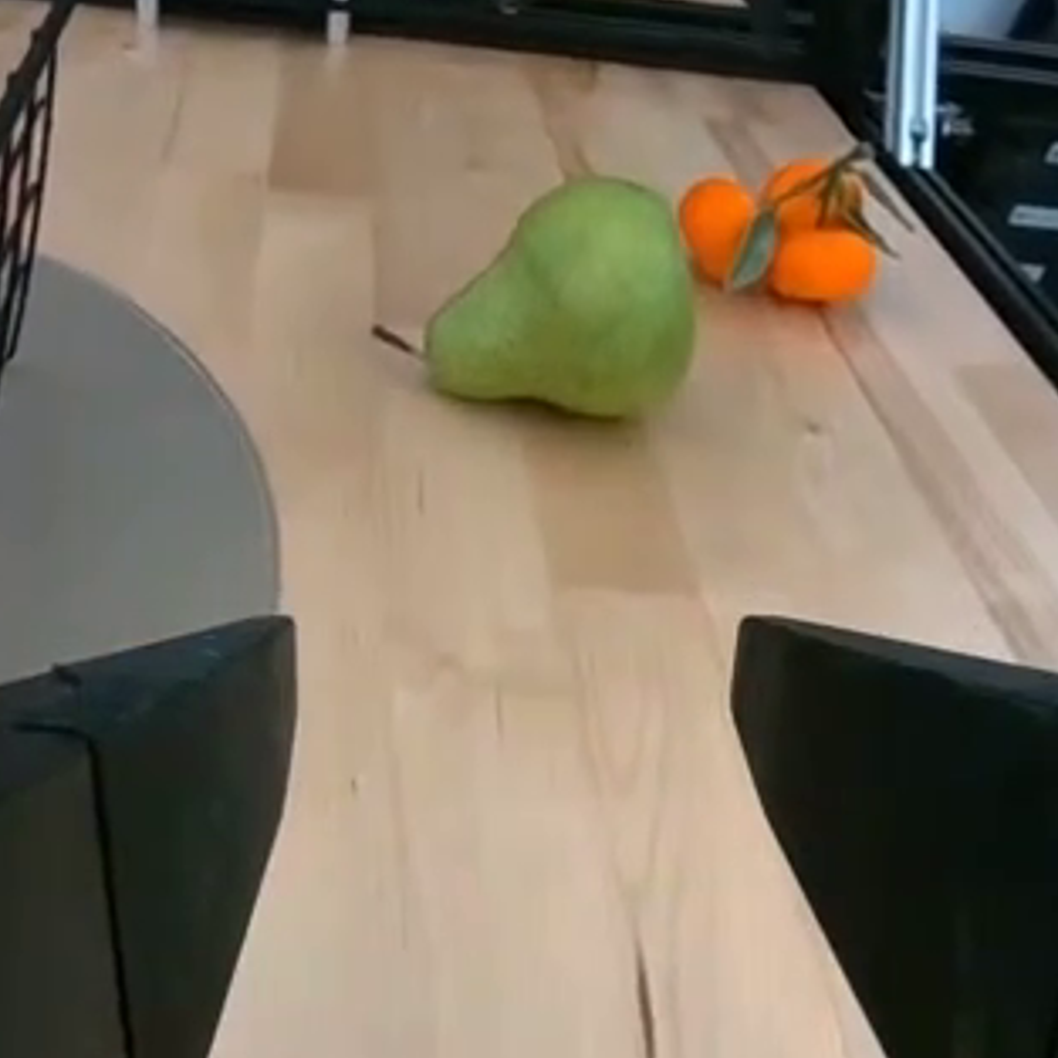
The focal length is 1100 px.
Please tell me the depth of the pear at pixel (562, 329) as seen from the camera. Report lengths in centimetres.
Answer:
35.5
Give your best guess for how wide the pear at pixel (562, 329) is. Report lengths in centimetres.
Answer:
7.3
